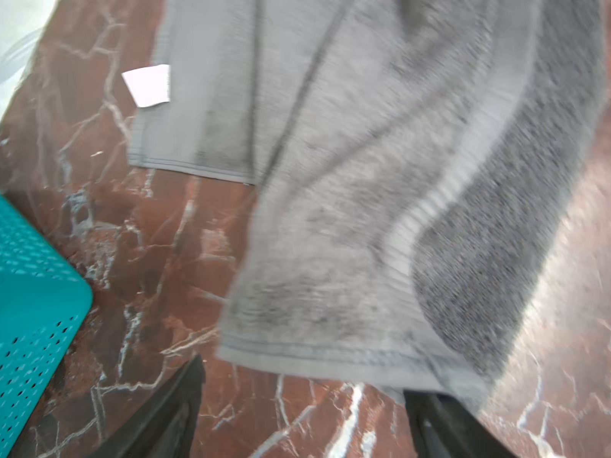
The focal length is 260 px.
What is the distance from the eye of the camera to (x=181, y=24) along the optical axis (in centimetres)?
25.0

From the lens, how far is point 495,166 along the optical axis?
0.504ft

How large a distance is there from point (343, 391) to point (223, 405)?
0.315 ft

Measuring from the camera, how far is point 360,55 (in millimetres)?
173

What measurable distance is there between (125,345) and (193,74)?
24.0 centimetres

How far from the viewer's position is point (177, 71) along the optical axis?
0.804 ft

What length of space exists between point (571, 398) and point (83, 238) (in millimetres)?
400

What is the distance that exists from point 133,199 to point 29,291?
3.84 inches

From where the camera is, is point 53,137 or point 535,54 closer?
point 535,54

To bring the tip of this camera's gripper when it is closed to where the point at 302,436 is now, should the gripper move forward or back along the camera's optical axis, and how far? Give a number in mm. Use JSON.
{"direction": "forward", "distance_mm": 93}

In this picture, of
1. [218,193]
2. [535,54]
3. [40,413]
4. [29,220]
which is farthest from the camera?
[29,220]

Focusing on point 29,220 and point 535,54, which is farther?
point 29,220

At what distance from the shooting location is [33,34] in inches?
12.21

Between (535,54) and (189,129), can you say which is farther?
(189,129)

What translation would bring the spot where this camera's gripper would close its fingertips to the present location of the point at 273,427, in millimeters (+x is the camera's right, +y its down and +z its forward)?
(-22, 88, 98)

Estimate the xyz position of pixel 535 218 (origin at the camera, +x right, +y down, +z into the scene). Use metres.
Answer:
(0.140, -0.006, 0.158)

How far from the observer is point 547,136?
0.153 meters

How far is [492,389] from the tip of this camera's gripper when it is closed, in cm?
14.5

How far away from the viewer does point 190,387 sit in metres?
0.086

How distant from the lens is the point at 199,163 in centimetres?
22.9

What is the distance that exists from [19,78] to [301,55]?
1.151 ft

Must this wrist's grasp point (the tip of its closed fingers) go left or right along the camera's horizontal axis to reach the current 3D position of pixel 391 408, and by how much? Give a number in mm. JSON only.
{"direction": "right", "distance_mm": 60}

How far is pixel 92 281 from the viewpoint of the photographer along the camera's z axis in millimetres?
245

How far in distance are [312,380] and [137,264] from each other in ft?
0.595

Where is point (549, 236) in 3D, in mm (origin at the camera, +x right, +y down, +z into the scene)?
(151, 5, 161)

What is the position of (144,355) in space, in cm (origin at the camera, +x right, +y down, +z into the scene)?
(-14.0, 10.4, 22.4)

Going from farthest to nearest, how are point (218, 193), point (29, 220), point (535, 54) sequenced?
point (29, 220) > point (218, 193) > point (535, 54)
